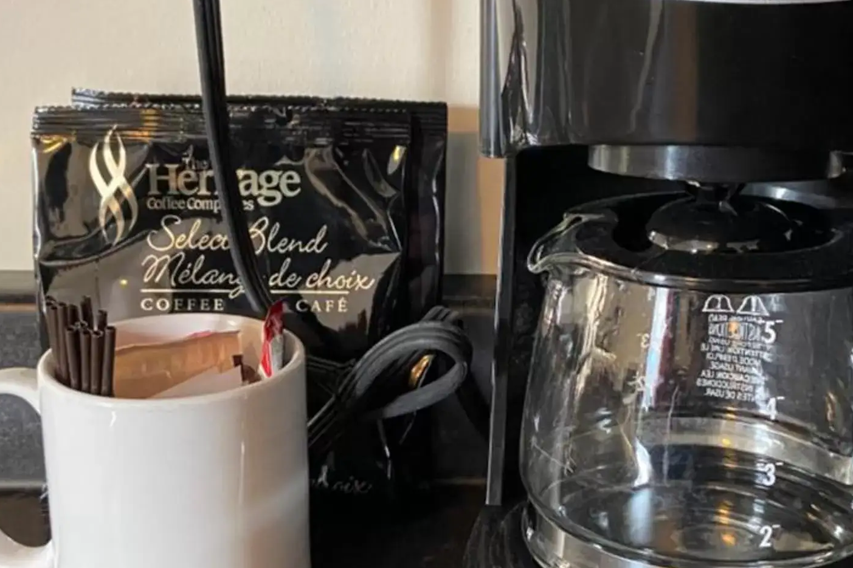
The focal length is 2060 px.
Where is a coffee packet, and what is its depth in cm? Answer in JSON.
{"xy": [295, 214], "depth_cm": 70.8}
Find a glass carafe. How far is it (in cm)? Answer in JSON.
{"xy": [715, 411], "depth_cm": 67.2}
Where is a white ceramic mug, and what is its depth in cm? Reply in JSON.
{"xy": [157, 520], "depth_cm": 60.4}
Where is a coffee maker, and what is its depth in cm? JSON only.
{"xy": [709, 287], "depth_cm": 55.5}
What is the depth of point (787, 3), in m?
0.51
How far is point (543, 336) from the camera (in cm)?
63.7
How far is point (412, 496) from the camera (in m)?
0.74
